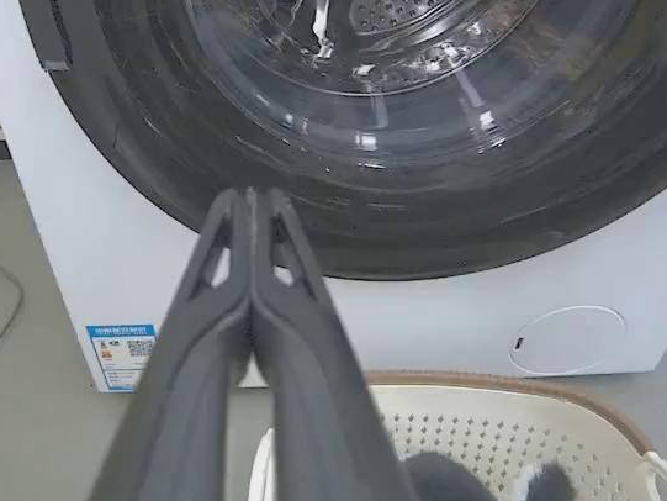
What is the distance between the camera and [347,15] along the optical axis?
43.5cm

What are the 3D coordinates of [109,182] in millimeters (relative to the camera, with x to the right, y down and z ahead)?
(-183, -54, 472)

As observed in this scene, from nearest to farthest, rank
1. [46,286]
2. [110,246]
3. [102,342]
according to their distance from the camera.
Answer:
[110,246] → [102,342] → [46,286]

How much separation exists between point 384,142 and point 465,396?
23.0cm

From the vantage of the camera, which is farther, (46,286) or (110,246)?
(46,286)

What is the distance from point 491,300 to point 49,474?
19.14 inches

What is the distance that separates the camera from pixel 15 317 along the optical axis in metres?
0.791

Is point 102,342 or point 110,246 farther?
point 102,342

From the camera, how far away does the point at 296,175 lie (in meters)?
0.462

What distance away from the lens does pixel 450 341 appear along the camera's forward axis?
2.091 feet

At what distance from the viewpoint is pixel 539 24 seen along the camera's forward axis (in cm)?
44.8

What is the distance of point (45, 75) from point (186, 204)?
13.9 centimetres

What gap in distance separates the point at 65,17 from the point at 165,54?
7.1 centimetres

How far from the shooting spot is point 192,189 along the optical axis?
0.446 metres

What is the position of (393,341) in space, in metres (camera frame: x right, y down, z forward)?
(0.057, 0.089, 0.631)

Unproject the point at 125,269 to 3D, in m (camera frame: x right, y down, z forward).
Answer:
(-0.191, 0.018, 0.540)

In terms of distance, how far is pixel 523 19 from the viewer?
0.447 metres

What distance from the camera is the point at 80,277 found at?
54.4 cm

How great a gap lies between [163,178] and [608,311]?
17.57 inches

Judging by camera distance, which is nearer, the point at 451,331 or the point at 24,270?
the point at 451,331

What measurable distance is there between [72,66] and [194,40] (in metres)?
0.088

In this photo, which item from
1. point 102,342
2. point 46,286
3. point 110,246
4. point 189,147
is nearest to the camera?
point 189,147

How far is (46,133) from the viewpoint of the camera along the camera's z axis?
1.426ft
